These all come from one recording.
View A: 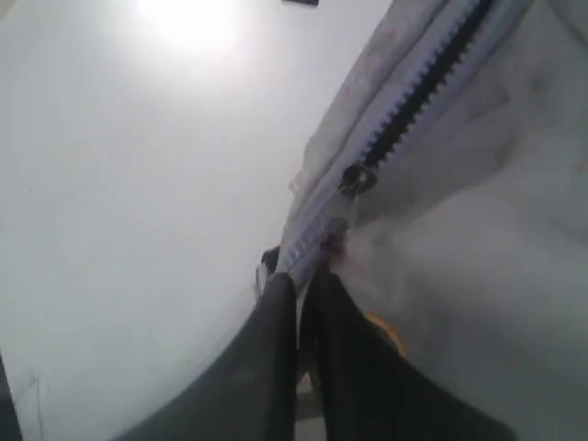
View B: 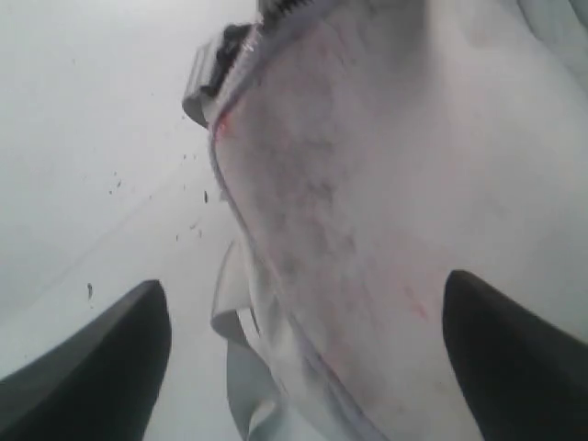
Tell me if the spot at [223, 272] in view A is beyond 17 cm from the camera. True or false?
true
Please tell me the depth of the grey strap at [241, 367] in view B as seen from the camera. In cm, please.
29.6 cm
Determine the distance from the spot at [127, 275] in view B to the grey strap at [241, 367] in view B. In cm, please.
11.0 cm
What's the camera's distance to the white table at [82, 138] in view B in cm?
37.2 cm
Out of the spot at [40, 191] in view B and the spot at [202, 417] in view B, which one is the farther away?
the spot at [40, 191] in view B
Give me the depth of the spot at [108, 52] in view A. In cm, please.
55.8 cm
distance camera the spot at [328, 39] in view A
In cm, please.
38.6 cm
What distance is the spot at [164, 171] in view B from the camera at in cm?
34.3 cm
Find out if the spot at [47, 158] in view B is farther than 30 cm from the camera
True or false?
true
